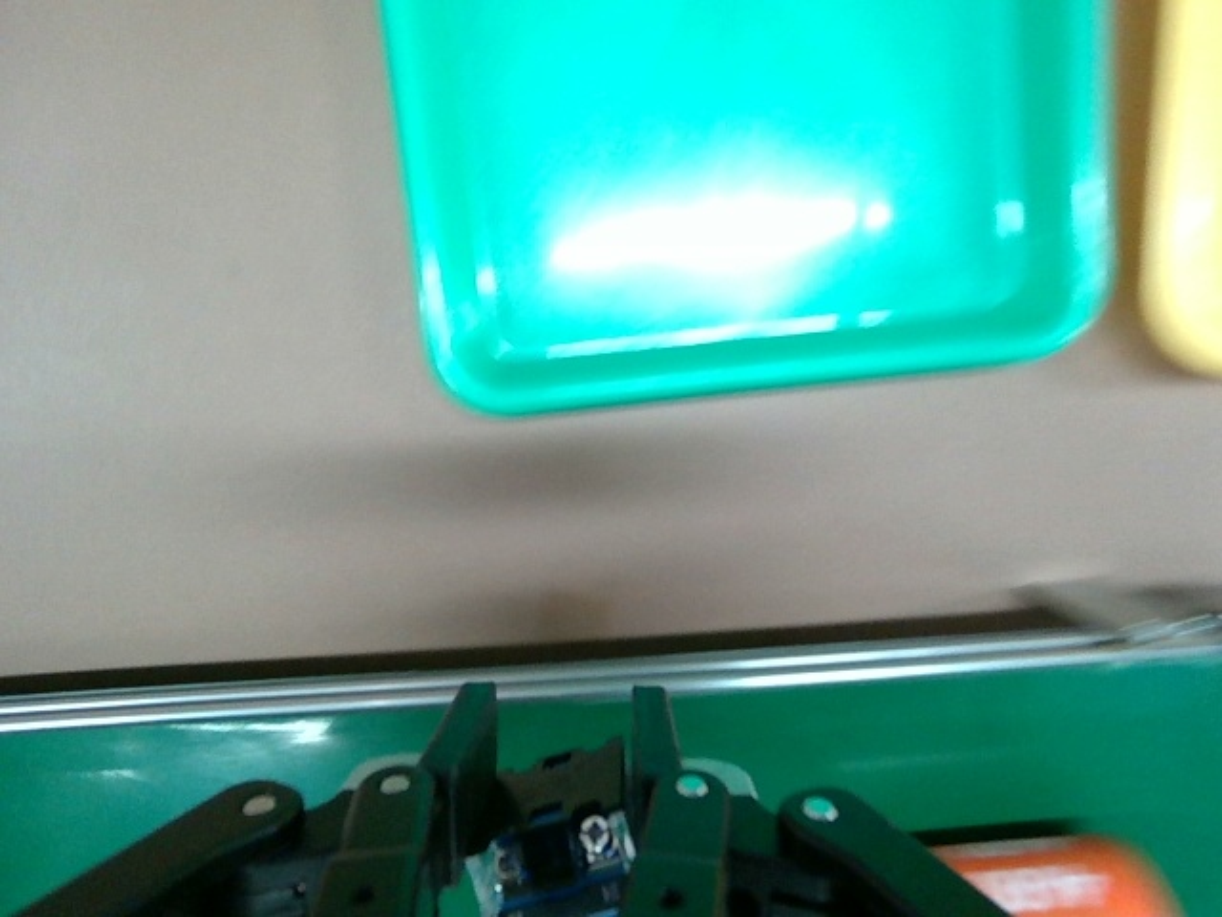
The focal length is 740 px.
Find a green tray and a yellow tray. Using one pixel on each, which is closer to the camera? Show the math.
Green tray: at (673, 199), depth ≈ 28.8 cm
Yellow tray: at (1180, 256), depth ≈ 25.9 cm
Comparison: 25.9 < 28.8
Closer to the camera: yellow tray
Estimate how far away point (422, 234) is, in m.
0.269
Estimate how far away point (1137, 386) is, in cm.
29.1
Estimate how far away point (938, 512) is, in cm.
30.2
